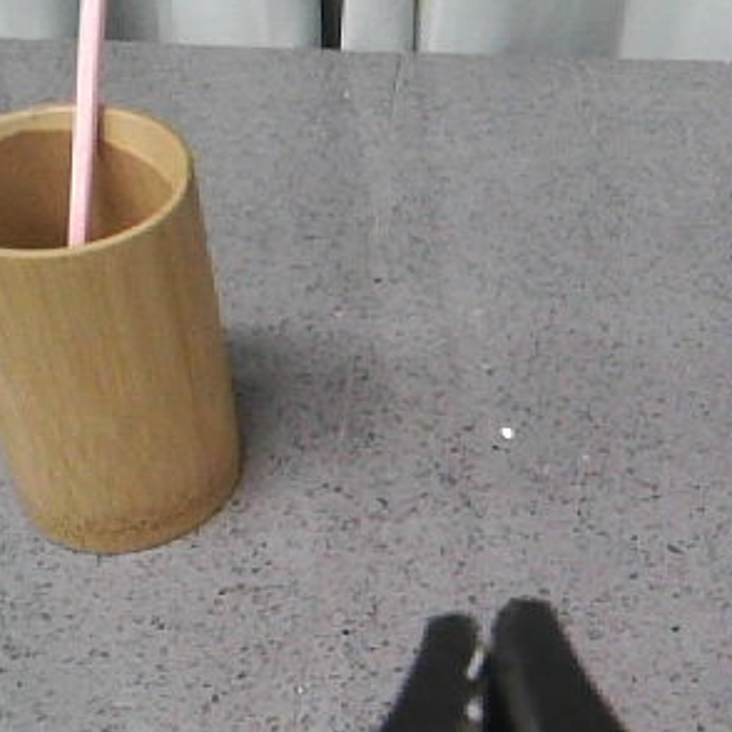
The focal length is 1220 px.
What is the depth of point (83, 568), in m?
0.413
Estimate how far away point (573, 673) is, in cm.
9.7
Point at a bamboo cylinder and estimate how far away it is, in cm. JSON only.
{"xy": [95, 344], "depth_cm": 35.2}
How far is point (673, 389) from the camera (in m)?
0.488
